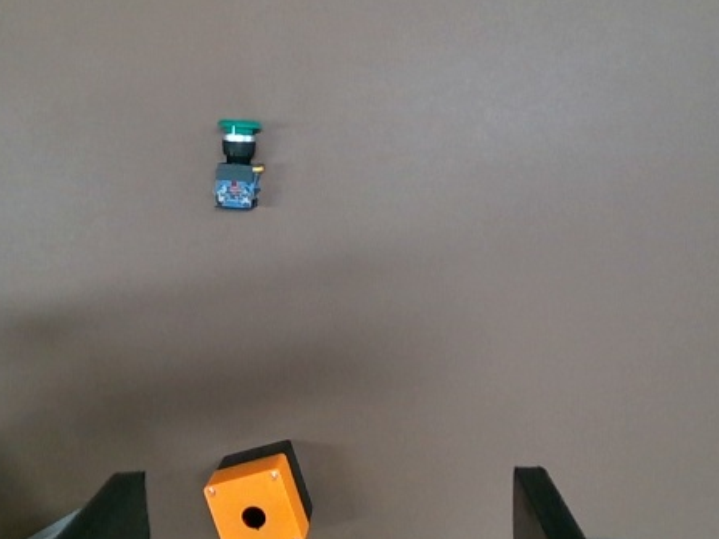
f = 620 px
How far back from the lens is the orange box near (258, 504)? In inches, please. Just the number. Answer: 22.2
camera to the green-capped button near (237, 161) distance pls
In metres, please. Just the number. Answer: 0.552
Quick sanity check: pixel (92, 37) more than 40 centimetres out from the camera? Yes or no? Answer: Yes
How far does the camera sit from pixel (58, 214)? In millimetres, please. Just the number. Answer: 597
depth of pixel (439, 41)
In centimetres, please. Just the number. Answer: 54.3
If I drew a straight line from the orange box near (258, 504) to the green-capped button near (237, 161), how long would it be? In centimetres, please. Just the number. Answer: 30.6
